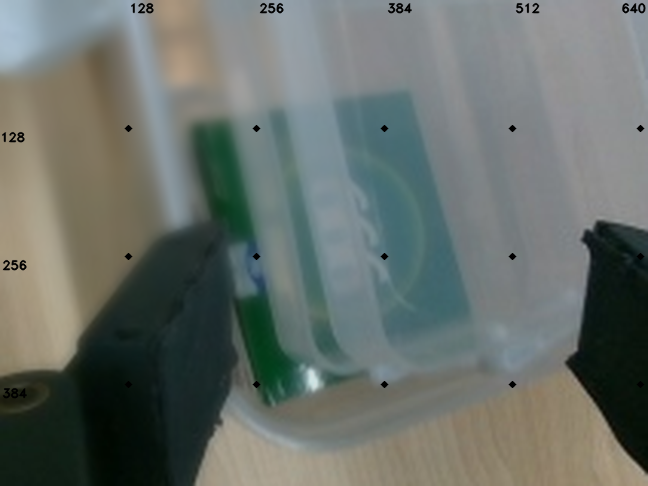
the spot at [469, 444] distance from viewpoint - 30.2 cm
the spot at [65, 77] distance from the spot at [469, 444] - 23.2 cm
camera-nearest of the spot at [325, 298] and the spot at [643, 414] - The spot at [643, 414]
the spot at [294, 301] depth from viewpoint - 19.7 cm
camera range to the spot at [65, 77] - 26.1 cm
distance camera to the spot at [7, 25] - 20.2 cm
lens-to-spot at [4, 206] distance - 24.7 cm
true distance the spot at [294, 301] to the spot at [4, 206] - 12.3 cm
